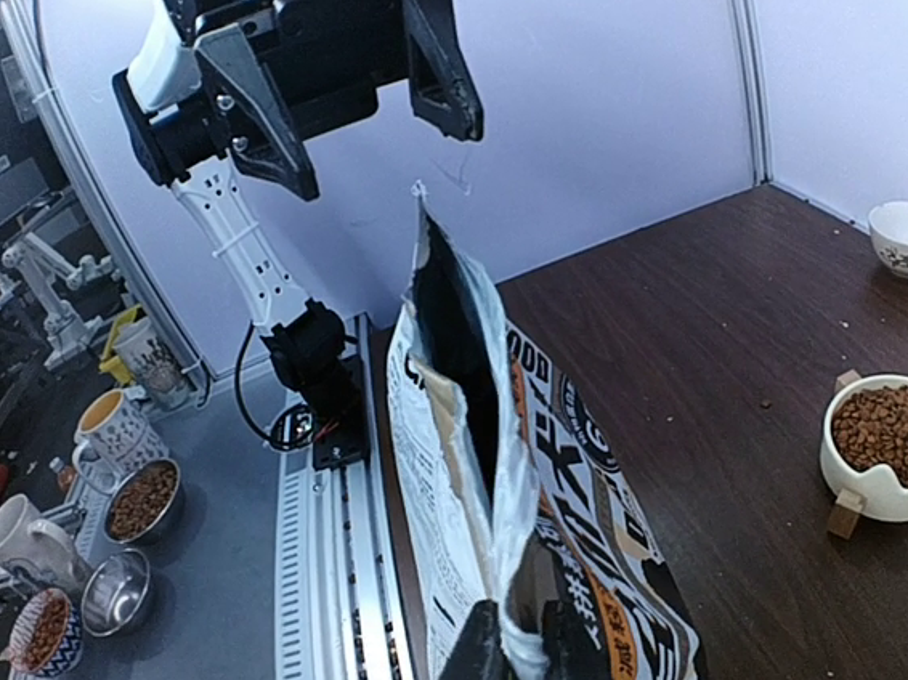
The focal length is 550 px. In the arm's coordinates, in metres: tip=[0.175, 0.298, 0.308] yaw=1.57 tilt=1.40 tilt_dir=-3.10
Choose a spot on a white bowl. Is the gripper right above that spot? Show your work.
White bowl: pixel (891, 502)
Where the gripper would land: (525, 621)
Gap right in the picture ≈ 0.218 m
Gap up in the picture ≈ 0.147 m
Picture right, in the arm's axes = (cos(yaw), sin(yaw)) = (cos(1.57), sin(1.57)) = (0.001, 1.000)
Picture up, in the arm's axes = (-sin(yaw), cos(yaw)) = (-1.000, 0.001)
Move = gap right × picture right + gap up × picture up = 0.218 × (0.001, 1.000) + 0.147 × (-1.000, 0.001) = (-0.147, 0.218) m
New position = tip + move = (0.175, 0.298) + (-0.147, 0.218) = (0.028, 0.516) m
Distance to move = √((-0.147)² + 0.218²) = 0.263 m
Lined up (within 0.02 m)? 0.263 ≥ 0.02, so no
